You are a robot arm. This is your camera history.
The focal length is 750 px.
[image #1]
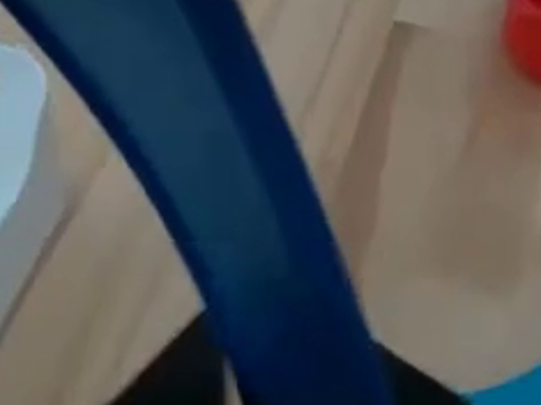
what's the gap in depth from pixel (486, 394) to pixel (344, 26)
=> 0.149 meters
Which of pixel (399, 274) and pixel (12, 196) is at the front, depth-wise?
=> Pixel (12, 196)
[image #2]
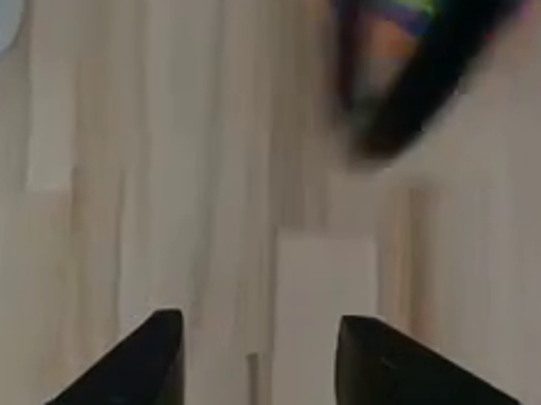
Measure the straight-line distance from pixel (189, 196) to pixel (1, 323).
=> 0.107 meters
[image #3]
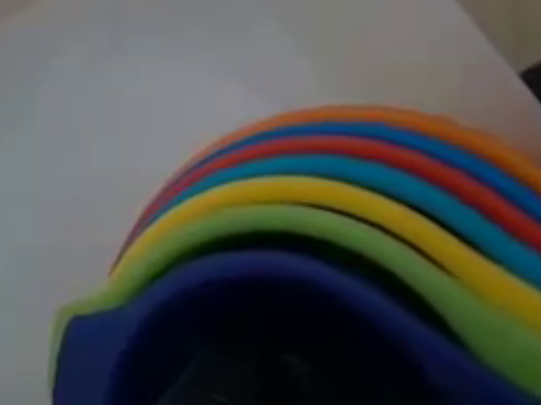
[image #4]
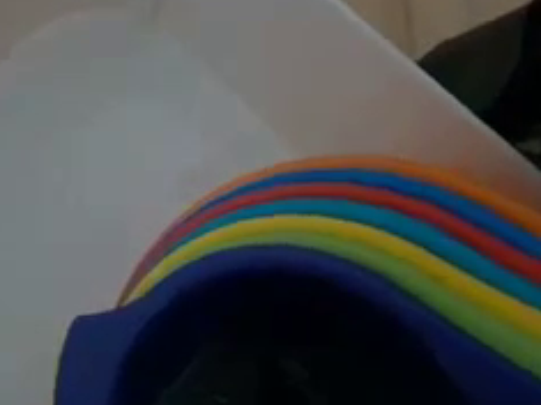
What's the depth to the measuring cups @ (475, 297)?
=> 0.089 meters
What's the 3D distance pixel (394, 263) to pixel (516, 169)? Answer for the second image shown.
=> 0.061 meters
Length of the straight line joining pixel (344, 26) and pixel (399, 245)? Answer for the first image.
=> 0.139 meters
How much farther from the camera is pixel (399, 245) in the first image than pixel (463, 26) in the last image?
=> 0.157 meters
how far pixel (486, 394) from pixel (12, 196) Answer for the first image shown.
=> 0.198 meters
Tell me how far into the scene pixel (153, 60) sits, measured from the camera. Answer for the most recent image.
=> 0.177 meters
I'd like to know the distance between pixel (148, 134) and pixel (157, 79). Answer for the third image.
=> 0.014 meters
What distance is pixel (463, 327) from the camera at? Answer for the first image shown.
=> 0.331 meters
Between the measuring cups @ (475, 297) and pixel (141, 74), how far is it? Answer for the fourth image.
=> 0.110 meters
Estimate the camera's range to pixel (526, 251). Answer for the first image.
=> 0.350 meters
